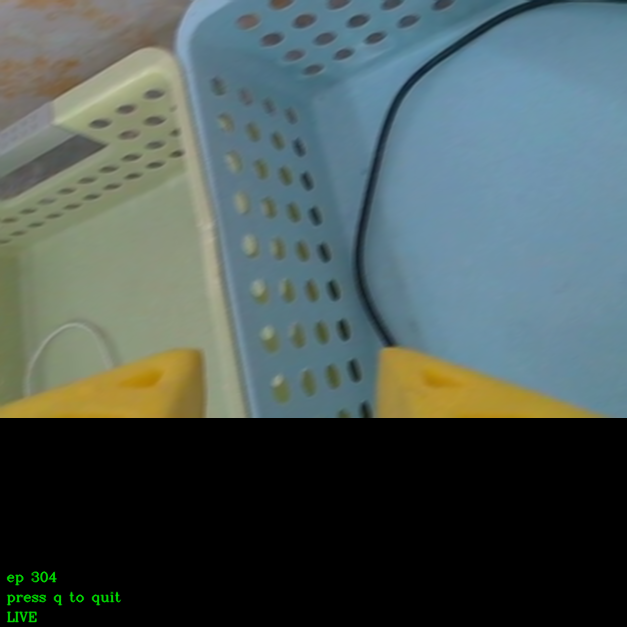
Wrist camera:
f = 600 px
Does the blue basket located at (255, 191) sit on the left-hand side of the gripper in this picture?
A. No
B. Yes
B
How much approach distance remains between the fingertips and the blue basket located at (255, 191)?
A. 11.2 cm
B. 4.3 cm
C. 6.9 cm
A
